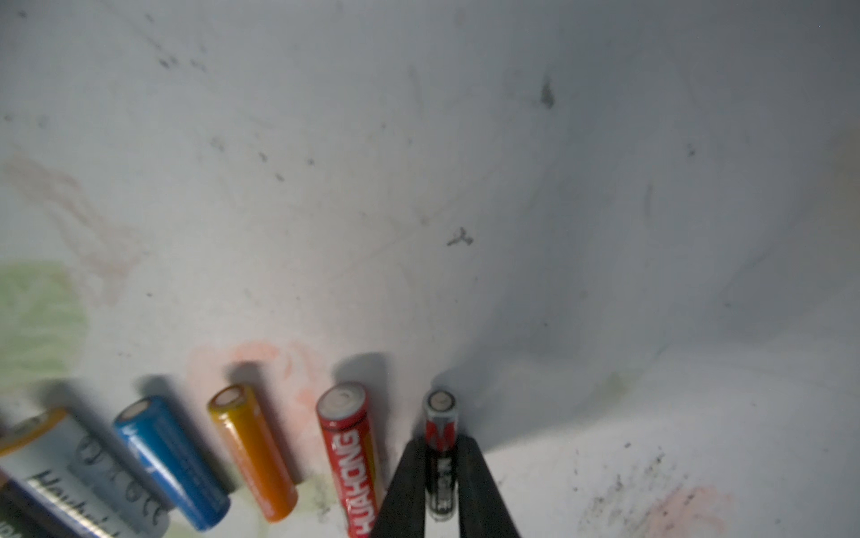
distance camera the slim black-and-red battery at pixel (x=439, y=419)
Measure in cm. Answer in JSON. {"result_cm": 8.1}
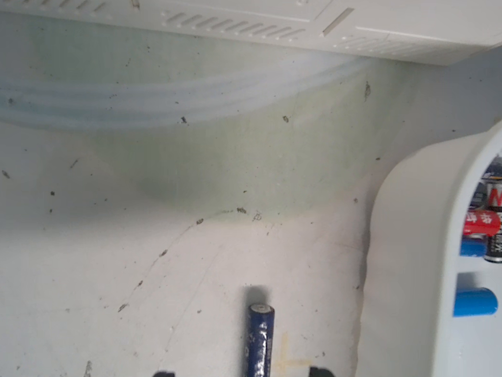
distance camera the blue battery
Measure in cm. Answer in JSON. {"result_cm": 15.6}
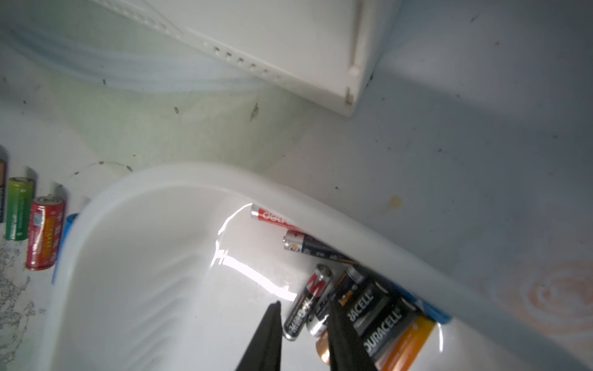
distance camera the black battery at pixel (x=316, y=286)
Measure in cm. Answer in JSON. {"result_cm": 11.0}
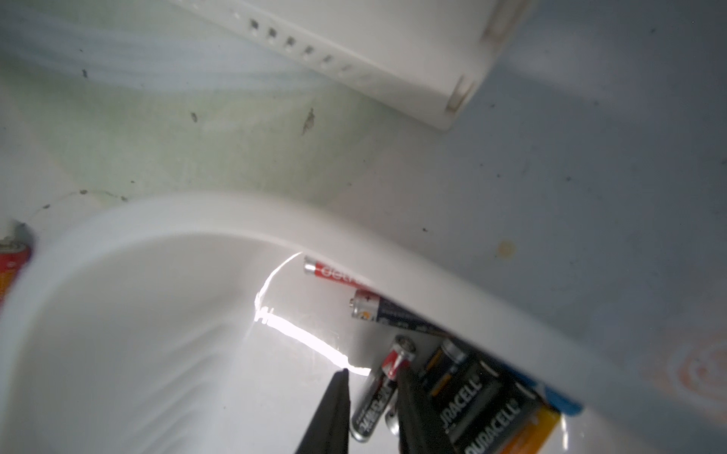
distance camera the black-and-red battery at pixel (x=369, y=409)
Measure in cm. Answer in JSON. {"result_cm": 10.2}
